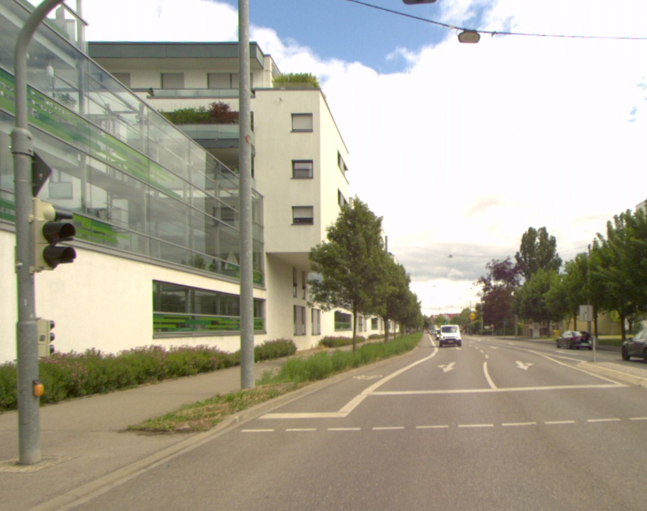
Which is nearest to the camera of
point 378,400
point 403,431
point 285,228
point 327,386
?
point 403,431

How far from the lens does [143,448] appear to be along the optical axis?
7.58 metres

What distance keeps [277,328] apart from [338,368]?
15.7m

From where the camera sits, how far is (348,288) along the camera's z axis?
2201 cm

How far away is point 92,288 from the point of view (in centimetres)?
1606

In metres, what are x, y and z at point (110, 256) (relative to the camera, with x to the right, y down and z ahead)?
(-6.33, 0.18, 17.21)

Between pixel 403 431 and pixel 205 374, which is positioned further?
pixel 205 374

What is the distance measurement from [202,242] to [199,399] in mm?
18599

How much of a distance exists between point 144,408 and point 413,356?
19.2m

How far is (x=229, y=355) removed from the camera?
24.9m

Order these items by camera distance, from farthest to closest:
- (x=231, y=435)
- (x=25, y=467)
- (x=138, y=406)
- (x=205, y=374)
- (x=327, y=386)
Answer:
(x=205, y=374) > (x=327, y=386) > (x=138, y=406) > (x=231, y=435) > (x=25, y=467)

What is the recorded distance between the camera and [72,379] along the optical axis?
12318 millimetres

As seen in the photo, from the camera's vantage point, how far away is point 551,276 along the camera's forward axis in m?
63.9

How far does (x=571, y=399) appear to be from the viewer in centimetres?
906

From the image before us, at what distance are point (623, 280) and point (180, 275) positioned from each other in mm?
33453

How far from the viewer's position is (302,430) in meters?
8.22

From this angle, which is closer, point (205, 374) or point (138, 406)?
point (138, 406)

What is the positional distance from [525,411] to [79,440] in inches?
301

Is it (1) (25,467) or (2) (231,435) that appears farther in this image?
(2) (231,435)

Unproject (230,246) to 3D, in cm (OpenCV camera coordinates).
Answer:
(-519, -35, 3185)

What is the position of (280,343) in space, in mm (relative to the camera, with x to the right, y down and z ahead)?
(-2199, 5063, 28065)

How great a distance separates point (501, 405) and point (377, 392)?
158 inches

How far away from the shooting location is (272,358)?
26245 millimetres
